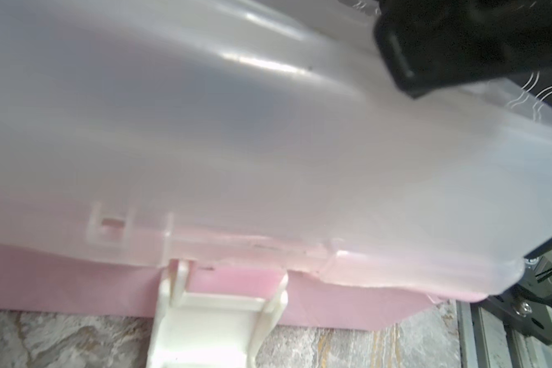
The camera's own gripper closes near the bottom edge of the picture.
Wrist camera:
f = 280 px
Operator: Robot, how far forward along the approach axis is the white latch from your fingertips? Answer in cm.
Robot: Still 1.7 centimetres.
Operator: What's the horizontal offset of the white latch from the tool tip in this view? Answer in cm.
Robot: About 1.7 centimetres left.
